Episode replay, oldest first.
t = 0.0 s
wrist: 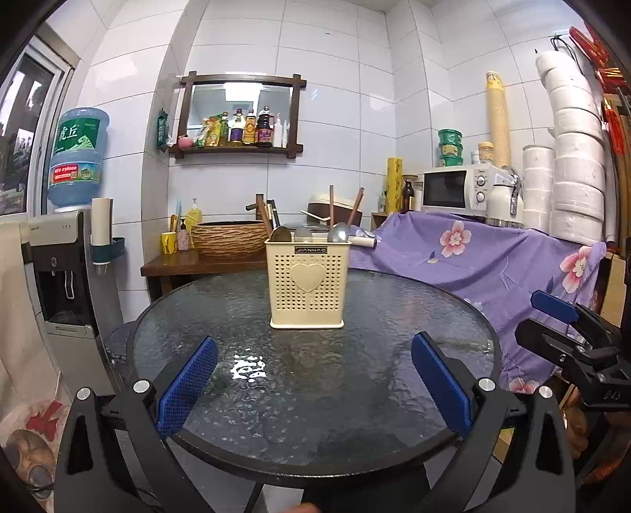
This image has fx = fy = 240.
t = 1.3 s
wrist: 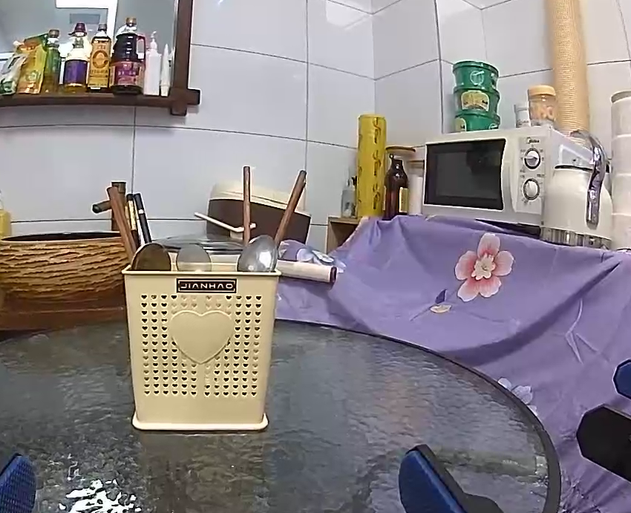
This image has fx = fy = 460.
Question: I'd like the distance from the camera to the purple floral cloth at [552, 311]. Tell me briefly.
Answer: Maybe 0.805 m.

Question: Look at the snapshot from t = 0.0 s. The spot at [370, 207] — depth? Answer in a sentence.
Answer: I'd estimate 1.583 m.

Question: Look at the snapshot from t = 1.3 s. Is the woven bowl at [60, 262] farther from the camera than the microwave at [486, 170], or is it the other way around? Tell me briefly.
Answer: The microwave, by depth.

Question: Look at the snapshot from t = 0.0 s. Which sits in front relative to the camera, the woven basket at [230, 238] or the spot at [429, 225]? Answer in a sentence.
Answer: The woven basket at [230, 238] is in front.

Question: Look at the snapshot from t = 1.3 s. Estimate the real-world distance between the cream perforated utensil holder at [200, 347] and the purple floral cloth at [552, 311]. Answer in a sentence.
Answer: That's roughly 0.703 m.

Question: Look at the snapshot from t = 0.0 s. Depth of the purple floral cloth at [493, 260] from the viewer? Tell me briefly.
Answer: Close to 0.691 m.

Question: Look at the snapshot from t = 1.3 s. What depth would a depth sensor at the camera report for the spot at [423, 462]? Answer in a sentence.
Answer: The spot at [423, 462] sits about 0.103 m away.

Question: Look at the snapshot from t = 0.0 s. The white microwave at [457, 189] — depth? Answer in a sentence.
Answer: The white microwave at [457, 189] sits about 0.986 m away.

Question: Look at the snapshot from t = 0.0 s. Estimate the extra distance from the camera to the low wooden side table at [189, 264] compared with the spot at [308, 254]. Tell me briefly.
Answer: Close to 0.476 m.

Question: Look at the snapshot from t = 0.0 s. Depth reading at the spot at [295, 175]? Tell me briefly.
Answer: Depth: 1.381 m.

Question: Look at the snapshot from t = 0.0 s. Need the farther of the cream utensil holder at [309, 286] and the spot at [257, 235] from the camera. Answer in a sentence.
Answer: I'd go with the spot at [257, 235].

